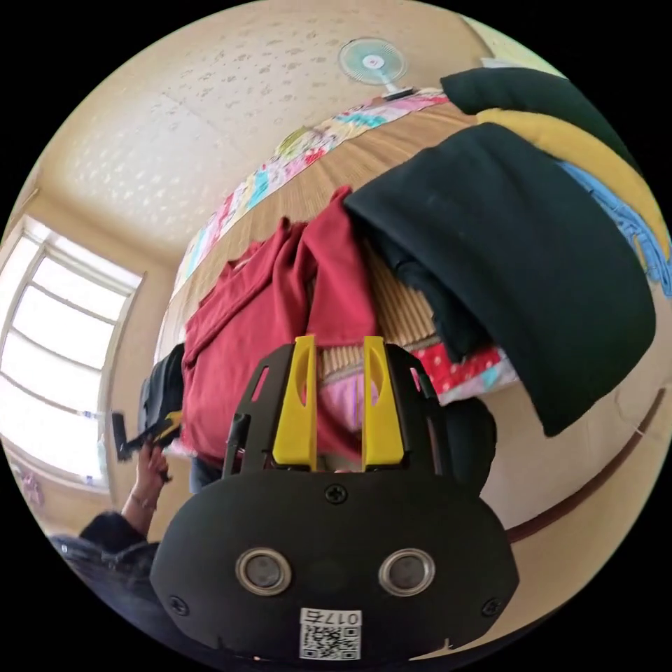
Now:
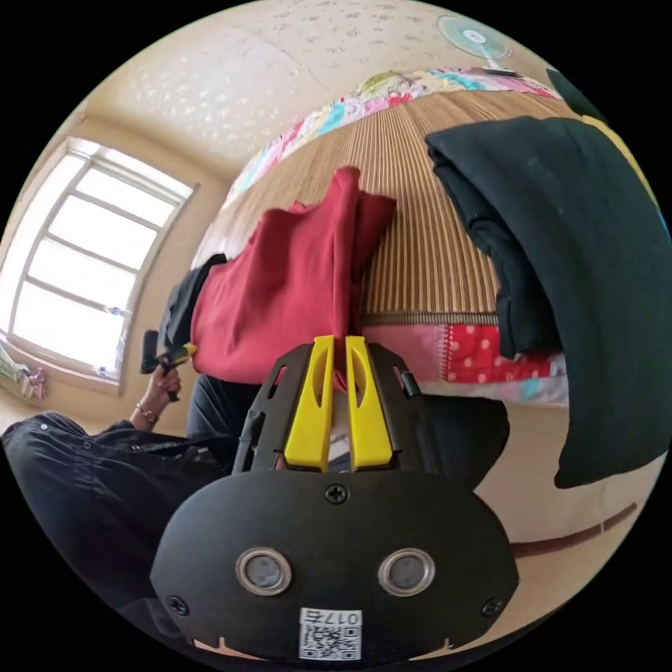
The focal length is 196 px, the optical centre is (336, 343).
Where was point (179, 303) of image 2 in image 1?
[153, 398]
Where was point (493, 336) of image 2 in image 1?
[441, 351]
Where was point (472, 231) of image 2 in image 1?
[399, 274]
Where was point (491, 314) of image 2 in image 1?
[433, 335]
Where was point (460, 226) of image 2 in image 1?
[390, 272]
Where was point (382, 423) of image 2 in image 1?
moved
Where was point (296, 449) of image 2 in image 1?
moved
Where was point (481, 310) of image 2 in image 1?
[424, 335]
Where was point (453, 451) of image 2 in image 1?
[451, 454]
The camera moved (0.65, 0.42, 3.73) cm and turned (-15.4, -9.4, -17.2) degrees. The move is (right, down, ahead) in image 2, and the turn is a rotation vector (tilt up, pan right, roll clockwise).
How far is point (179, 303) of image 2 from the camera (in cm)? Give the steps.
In image 1: (153, 398)
Lens distortion: too large to triangulate
Depth by eye ≈ 60.9 cm
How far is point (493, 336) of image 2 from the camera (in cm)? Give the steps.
In image 1: (441, 351)
Lens distortion: too large to triangulate
Depth by eye ≈ 15.4 cm
